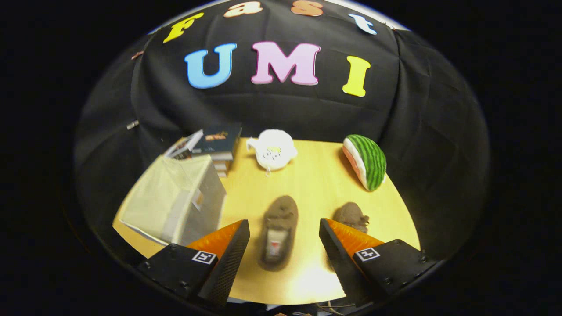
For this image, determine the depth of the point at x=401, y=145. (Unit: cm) Around 74 cm.
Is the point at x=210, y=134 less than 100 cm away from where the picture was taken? Yes.
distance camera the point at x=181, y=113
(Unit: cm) Around 70 cm.
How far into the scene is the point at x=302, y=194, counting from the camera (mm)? Around 457 mm.
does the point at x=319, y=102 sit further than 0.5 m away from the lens Yes.
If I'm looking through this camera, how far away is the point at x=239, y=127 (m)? Around 0.63 m.
